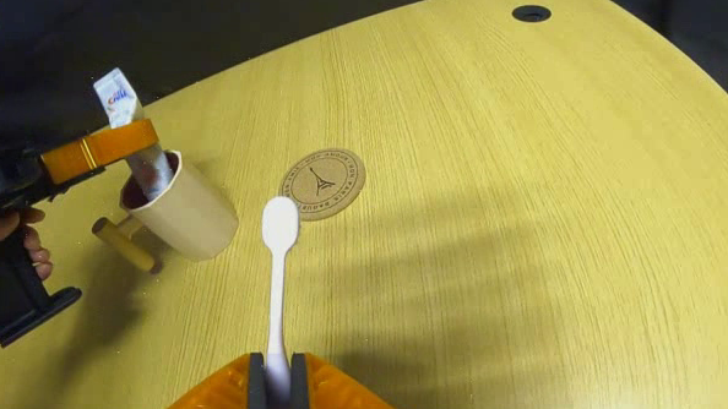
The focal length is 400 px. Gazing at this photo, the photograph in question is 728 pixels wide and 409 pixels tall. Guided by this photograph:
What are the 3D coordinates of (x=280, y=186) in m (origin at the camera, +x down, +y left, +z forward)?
(-0.021, 0.086, 0.400)

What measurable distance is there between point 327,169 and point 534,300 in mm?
241

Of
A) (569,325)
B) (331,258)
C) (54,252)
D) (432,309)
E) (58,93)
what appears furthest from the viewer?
(58,93)

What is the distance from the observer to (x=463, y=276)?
10.88 inches

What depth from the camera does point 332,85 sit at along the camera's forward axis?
0.493m

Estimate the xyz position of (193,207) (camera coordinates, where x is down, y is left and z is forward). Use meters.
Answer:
(0.004, 0.155, 0.337)

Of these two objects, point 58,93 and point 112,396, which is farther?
point 58,93

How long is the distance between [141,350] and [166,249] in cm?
13.5

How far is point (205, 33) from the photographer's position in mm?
527

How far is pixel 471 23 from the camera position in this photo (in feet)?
1.568

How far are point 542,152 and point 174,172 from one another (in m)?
0.332

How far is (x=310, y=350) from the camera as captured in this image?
274 mm

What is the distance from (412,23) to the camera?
0.524 meters

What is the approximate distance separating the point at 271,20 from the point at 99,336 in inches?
21.64

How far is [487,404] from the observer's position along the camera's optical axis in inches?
8.33

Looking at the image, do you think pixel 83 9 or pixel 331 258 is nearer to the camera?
pixel 331 258

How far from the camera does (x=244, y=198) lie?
40.7 cm

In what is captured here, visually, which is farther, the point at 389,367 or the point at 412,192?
the point at 412,192

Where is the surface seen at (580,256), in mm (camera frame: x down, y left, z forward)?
(42, -158, 252)

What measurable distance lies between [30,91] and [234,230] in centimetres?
55.0

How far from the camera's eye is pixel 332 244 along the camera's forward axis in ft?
1.093

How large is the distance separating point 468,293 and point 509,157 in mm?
140

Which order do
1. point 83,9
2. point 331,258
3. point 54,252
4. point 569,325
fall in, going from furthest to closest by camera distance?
point 54,252 → point 83,9 → point 331,258 → point 569,325
